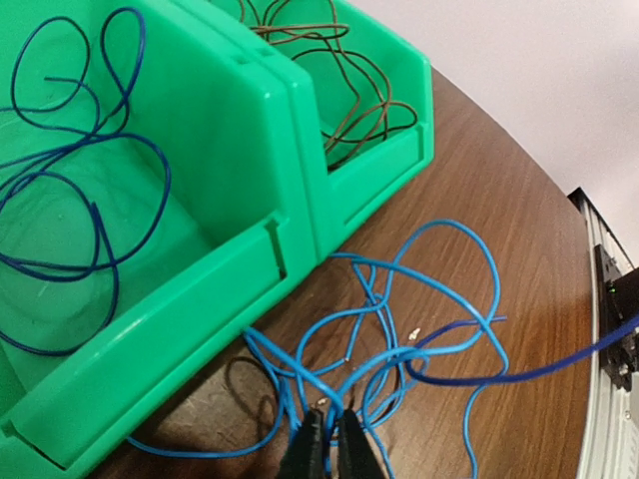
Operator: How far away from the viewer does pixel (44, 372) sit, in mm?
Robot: It's 83 millimeters away.
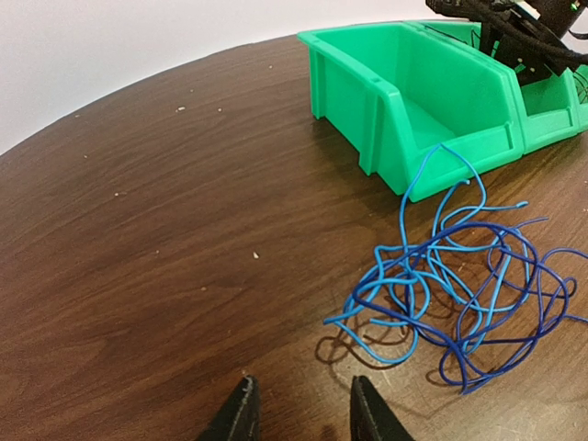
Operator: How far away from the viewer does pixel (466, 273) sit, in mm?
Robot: It's 173 millimeters away.
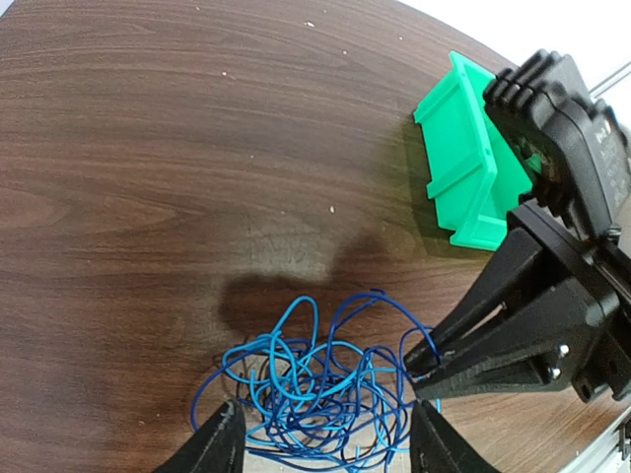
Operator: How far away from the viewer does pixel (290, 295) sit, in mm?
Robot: It's 214 millimeters away.
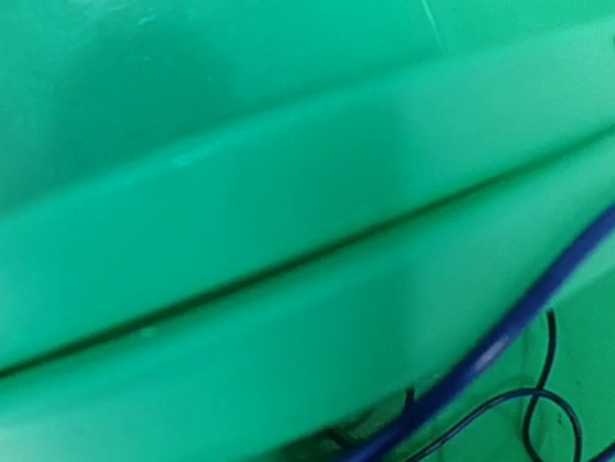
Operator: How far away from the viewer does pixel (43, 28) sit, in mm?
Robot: It's 98 millimeters away.
